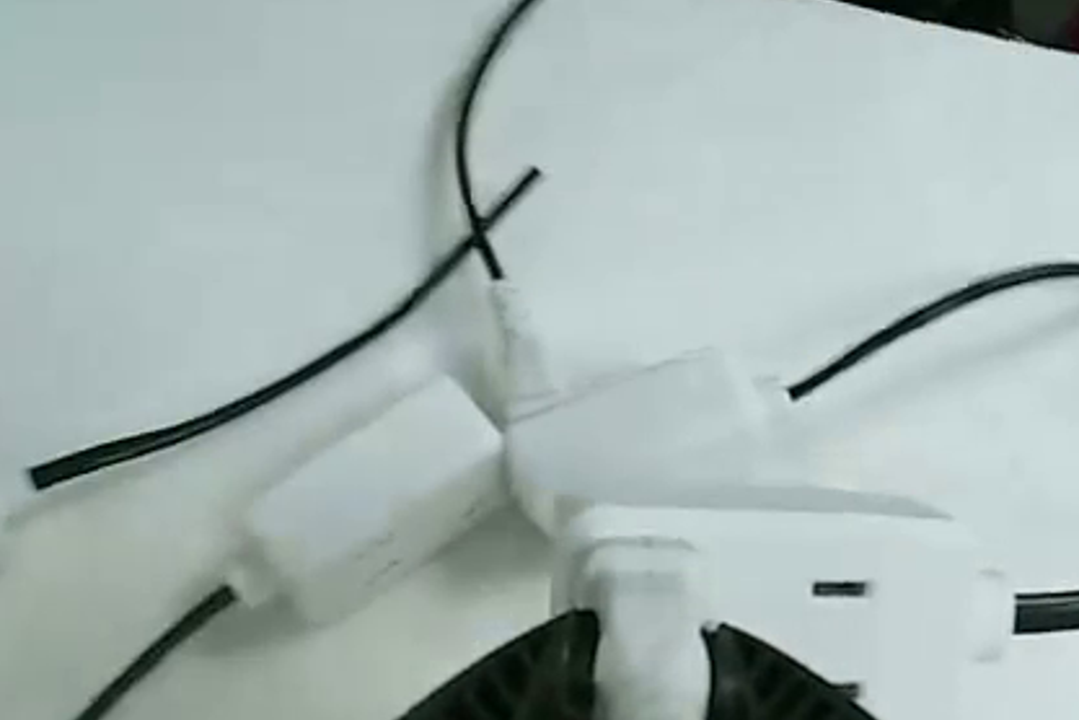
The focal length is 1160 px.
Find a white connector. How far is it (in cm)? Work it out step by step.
Location: (415, 475)
Endpoints: (243, 596), (489, 424)
Size in the image = sqrt((489 - 243)^2 + (596 - 424)^2) = 300 px
Real size: about 6.0 cm
Distance from the camera = focal length * real size / size in the image = 1160 * 6.0 / 300 = 23.2 cm
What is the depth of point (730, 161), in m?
0.305
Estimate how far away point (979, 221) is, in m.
0.307
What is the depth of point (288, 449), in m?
0.252
